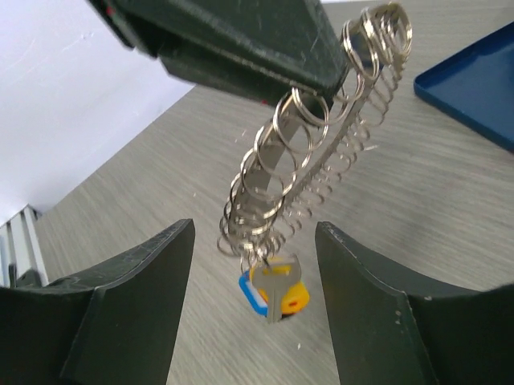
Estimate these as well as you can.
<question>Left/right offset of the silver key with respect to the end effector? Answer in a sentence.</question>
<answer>With respect to the gripper tips, the lateral displacement of the silver key is 0.8 centimetres right.</answer>
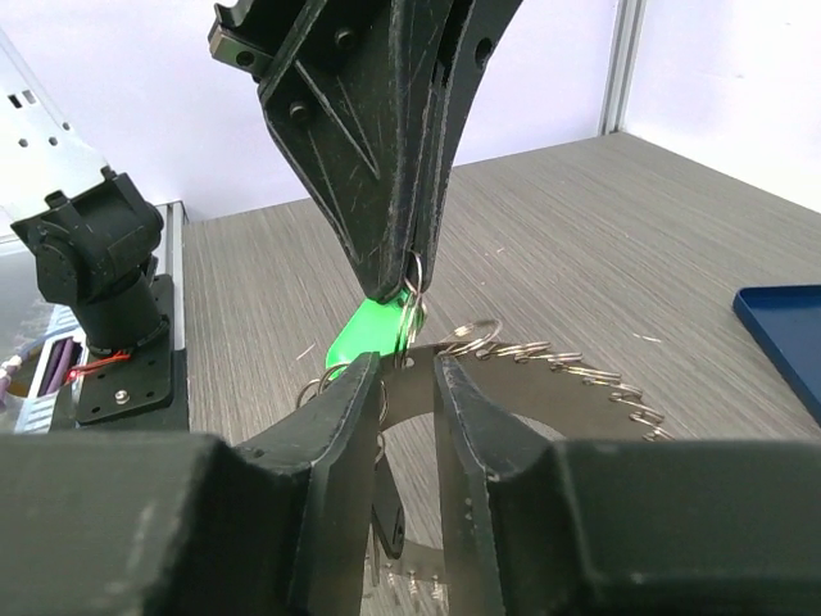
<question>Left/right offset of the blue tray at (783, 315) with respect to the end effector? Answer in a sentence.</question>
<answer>With respect to the gripper tips, the lateral displacement of the blue tray is 32.6 centimetres right.</answer>
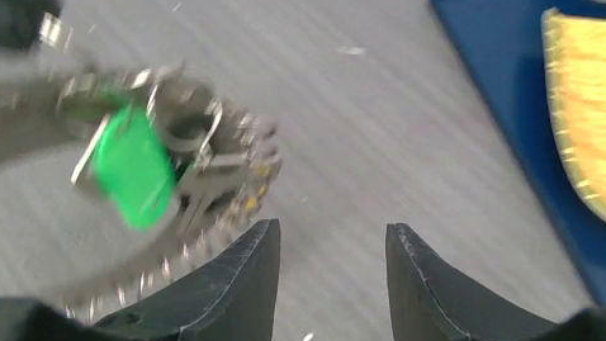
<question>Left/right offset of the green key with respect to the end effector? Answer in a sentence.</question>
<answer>With respect to the gripper tips, the lateral displacement of the green key is 5.5 centimetres left.</answer>
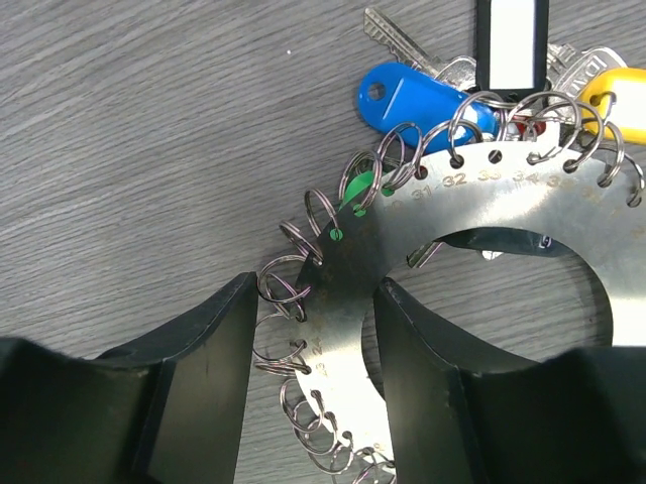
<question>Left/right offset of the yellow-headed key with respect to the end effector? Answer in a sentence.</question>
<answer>With respect to the gripper tips, the lateral displacement of the yellow-headed key is 9.8 centimetres right.</answer>
